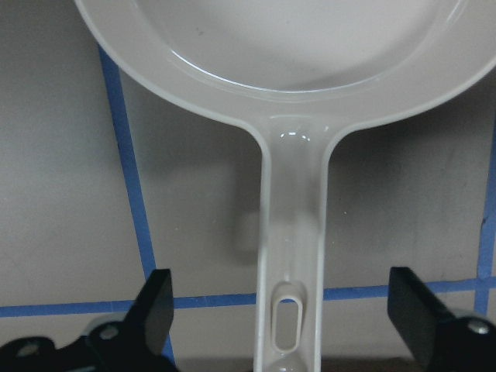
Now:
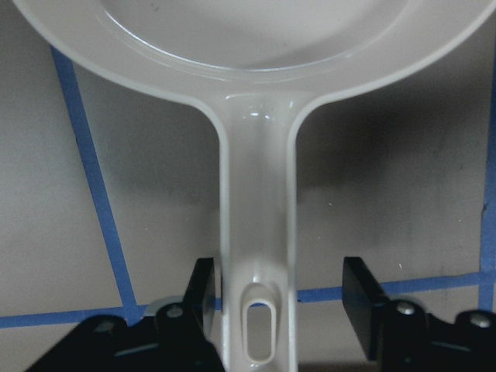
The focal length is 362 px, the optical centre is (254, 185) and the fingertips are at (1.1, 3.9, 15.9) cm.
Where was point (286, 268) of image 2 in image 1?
[315, 271]
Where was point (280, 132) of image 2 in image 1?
[316, 152]
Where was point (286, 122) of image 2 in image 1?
[321, 143]
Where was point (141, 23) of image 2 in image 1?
[187, 44]
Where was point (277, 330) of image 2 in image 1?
[302, 324]
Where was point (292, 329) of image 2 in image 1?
[318, 325]
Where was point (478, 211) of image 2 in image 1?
[478, 224]
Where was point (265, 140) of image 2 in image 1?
[301, 158]
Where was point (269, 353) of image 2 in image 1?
[294, 343]
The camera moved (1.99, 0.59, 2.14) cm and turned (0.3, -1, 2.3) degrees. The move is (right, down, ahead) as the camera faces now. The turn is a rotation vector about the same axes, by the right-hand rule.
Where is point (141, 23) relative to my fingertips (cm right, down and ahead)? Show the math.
Match in image 1: (187, 44)
Lens distortion: small
Without the rotation = (187, 44) rotated by (-0.3, 1, -2.3) degrees = (188, 49)
Parallax in x = 188 − 141 = 47 px
Pixels from centre = 188 − 254 = -66 px
Depth = (focal length × move right − pixels from centre × move ahead) ÷ parallax = (362 × 1.99 − (-66) × 2.14) ÷ 47 = (720.38 − (-141.24)) ÷ 47 = 861.62 ÷ 47 = 18.3 cm
Right of the camera = (x − centre x) × depth ÷ focal length = (141 − 254) × 18.3 ÷ 362 = -5.7 cm
Down from the camera = (y − centre y) × depth ÷ focal length = (23 − 185) × 18.3 ÷ 362 = -8.2 cm
Offset = (right, down, depth) − fingertips = (-5.7, -8.2, 18.3) − (1.1, 3.9, 15.9) = (-6.8, -12.1, 2.4) cm
Between the fingers? no
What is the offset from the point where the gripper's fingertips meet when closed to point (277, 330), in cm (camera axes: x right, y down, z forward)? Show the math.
Match in image 1: (302, 324)
Lens distortion: small
Without the rotation = (302, 324) rotated by (-0.3, 1, -2.3) degrees = (314, 324)
Parallax in x = 314 − 277 = 37 px
Pixels from centre = 314 − 254 = 60 px
Depth = (focal length × move right − pixels from centre × move ahead) ÷ parallax = (362 × 1.99 − 60 × 2.14) ÷ 37 = (720.38 − 128.4) ÷ 37 = 591.98 ÷ 37 = 16.0 cm
Right of the camera = (x − centre x) × depth ÷ focal length = (277 − 254) × 16.0 ÷ 362 = 1.0 cm
Down from the camera = (y − centre y) × depth ÷ focal length = (330 − 185) × 16.0 ÷ 362 = 6.4 cm
Offset = (right, down, depth) − fingertips = (1.0, 6.4, 16.0) − (1.1, 3.9, 15.9) = (-0.1, 2.5, 0.1) cm
Between the fingers? no
